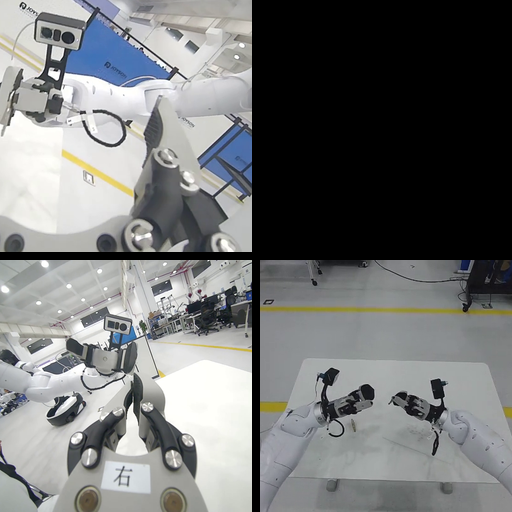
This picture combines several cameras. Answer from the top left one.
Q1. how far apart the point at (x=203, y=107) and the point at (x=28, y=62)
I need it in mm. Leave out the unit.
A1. 2741

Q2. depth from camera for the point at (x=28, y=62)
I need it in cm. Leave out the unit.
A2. 270.0

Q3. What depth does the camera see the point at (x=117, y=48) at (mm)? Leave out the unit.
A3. 2879

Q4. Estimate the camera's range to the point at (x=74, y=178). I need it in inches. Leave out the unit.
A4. 65.5

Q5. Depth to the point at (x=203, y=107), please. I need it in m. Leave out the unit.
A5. 0.517

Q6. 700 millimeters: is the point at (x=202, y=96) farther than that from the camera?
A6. no

